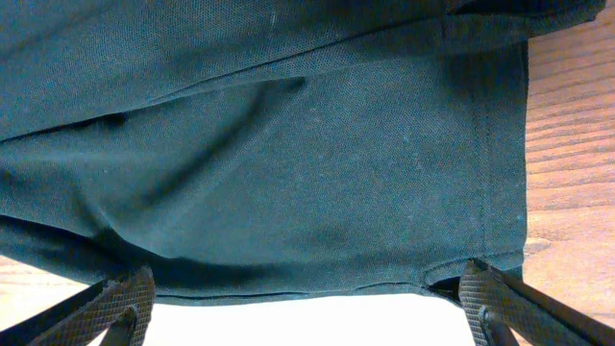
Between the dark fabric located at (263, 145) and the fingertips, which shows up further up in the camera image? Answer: The dark fabric located at (263, 145) is further up in the camera image.
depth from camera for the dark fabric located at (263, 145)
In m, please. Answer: It's 0.155 meters away.
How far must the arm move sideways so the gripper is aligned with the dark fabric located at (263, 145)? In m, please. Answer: Looks like 0.021 meters to the left.
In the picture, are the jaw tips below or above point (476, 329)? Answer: The jaw tips appear above point (476, 329) in the picture.
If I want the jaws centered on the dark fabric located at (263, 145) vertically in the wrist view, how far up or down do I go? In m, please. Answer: Shift 0.019 meters up to line up.
